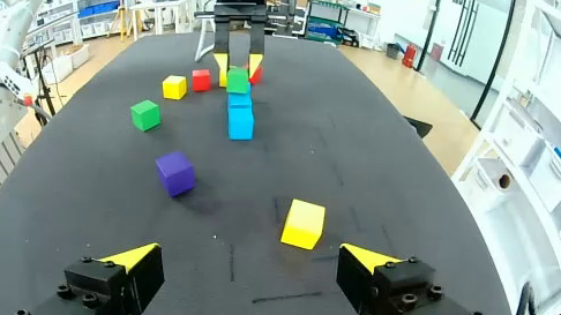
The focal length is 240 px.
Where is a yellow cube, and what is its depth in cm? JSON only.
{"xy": [304, 223], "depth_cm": 19.4}
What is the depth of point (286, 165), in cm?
29.0
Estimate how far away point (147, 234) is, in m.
0.20
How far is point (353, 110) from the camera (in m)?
0.42
